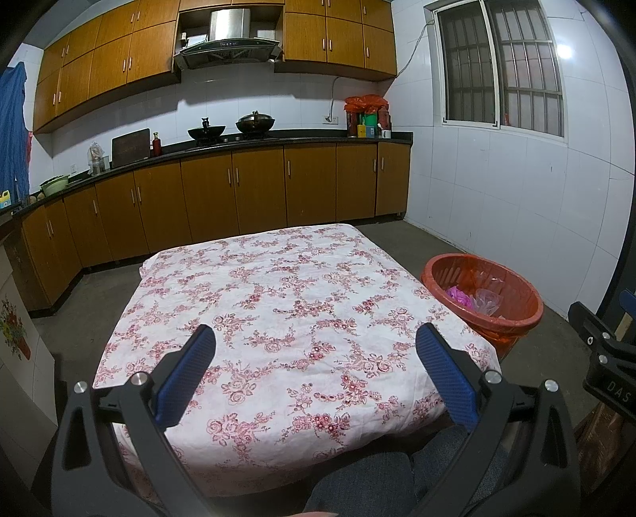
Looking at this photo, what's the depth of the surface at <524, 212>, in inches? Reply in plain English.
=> The surface at <524, 212> is at a depth of 41.8 in.
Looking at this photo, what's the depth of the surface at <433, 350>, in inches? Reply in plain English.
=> The surface at <433, 350> is at a depth of 3.6 in.
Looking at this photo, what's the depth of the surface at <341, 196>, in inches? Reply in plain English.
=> The surface at <341, 196> is at a depth of 75.5 in.
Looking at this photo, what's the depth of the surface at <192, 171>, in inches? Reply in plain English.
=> The surface at <192, 171> is at a depth of 56.8 in.
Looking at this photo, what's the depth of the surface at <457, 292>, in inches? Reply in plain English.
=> The surface at <457, 292> is at a depth of 14.8 in.
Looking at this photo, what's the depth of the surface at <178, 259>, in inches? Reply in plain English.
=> The surface at <178, 259> is at a depth of 20.5 in.
